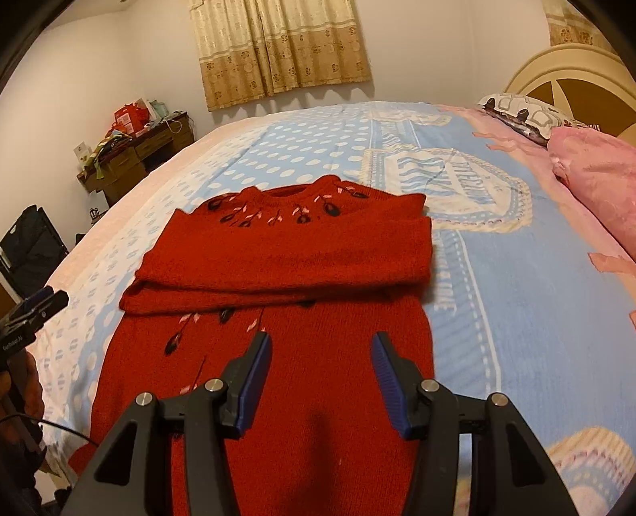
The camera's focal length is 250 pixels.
- Find a red knitted sweater. Give the pixel, then the depth in cm.
= (285, 254), 26.6cm
- depth check: point (333, 88) beyond point (482, 360)? Yes or no?
= yes
- Next, the distance between point (329, 75) and point (310, 159). In cm, please. Just the number.
= 175.5
